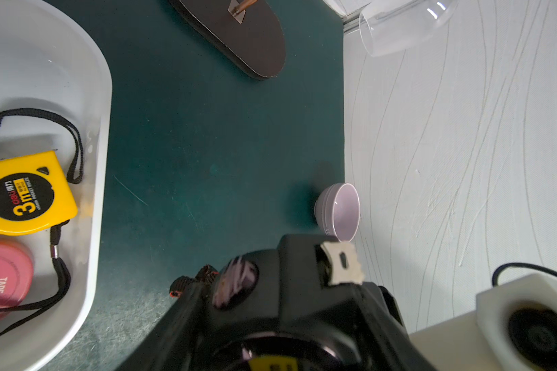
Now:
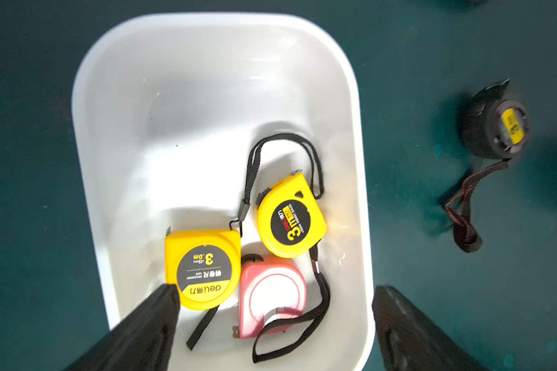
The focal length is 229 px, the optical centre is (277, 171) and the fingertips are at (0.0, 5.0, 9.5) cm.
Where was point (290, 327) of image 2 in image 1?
out of view
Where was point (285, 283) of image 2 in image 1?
[0, 266]
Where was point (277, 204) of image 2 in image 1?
[6, 174]
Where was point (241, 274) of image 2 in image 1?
out of view
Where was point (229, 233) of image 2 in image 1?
out of view
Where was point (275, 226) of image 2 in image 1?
out of view
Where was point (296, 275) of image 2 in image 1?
[21, 258]
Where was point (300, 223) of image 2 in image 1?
[38, 199]
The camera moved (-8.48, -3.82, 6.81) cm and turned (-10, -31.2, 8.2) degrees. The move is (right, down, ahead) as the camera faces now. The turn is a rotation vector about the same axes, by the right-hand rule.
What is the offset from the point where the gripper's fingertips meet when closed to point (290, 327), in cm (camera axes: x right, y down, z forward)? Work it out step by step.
In image 1: out of view, so can't triangulate
Depth ≈ 20.0 cm
Right of the camera ≈ 1.2 cm
Down from the camera ≈ 12.8 cm
From the fingertips = (right, down, depth) - fingertips = (1.2, 12.8, 20.0) - (0.0, 5.0, 9.5) = (1.2, 7.8, 10.5) cm
Is that point where the fingertips would close? no
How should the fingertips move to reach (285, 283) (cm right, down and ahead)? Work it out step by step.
In image 1: (0, 266)
Lens distortion: small
Corrected for the turn = (0, 266) rotated by (10, 31.2, -8.2) degrees = (210, 217)
Parallax in x = 210 - 285 = -75 px
Pixels from centre = 210 - 277 = -67 px
Depth = (focal length * move right - pixels from centre * move ahead) / parallax = (229 * (-8.48) - (-67) * 6.81) / (-75) = (-1941.92 - (-456.27)) / (-75) = -1485.65 / (-75) = 19.8 cm
Right of the camera ≈ 0.8 cm
Down from the camera ≈ 9.1 cm
From the fingertips = (right, down, depth) - fingertips = (0.8, 9.1, 19.8) - (0.0, 5.0, 9.5) = (0.8, 4.1, 10.3) cm
Is that point where the fingertips would close? no
